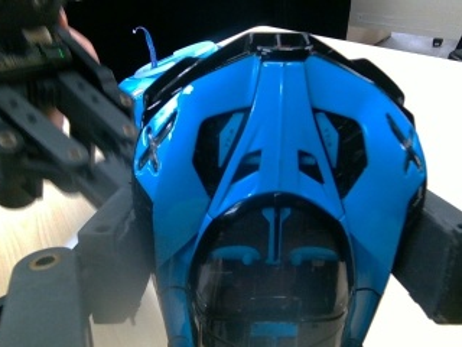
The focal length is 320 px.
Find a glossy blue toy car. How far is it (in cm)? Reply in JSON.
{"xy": [279, 161], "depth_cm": 6.3}
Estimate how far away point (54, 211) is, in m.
0.333
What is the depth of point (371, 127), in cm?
6.3
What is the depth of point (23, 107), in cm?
12.3
